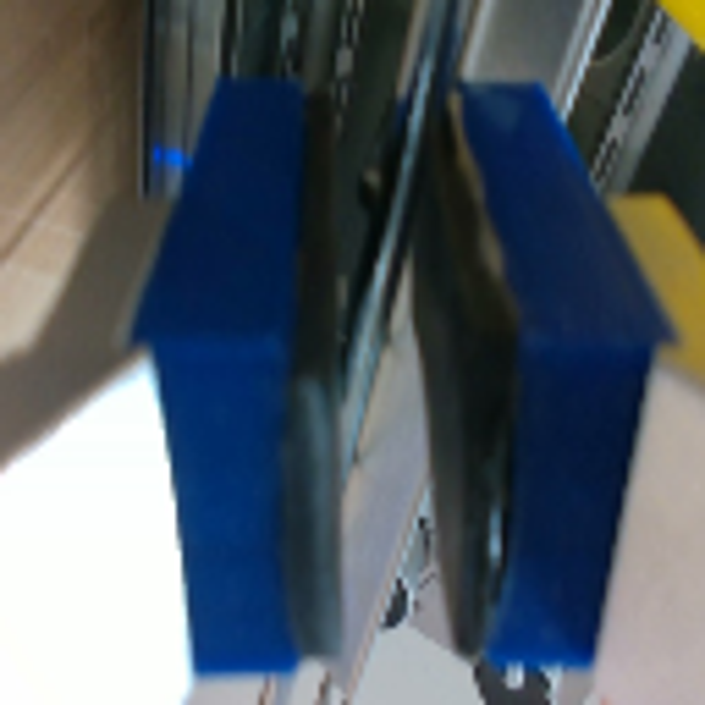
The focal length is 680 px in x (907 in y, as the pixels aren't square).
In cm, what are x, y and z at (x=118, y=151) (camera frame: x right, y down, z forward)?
(-8.0, -5.1, 23.3)

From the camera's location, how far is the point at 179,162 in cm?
23.0

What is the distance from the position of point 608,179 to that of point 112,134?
0.673 ft

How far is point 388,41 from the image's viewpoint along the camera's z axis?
0.291 m

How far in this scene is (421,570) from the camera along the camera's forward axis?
0.873 feet

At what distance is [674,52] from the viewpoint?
26.7cm

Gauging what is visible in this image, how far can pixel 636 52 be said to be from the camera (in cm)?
27.2

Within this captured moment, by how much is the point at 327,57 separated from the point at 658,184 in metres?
0.150

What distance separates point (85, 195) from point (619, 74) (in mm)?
210

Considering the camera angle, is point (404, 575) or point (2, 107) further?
point (404, 575)

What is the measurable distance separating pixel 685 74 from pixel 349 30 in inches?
5.37

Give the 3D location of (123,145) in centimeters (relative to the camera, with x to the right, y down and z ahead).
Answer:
(-7.9, -5.3, 23.5)

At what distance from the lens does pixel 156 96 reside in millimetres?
219

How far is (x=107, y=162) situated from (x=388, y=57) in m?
0.126

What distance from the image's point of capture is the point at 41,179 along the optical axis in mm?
203

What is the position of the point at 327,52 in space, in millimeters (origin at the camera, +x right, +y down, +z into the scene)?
(-11, -100, 304)

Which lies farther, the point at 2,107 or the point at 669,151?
the point at 669,151

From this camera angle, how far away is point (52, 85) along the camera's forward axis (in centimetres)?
19.5

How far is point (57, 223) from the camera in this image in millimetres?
216
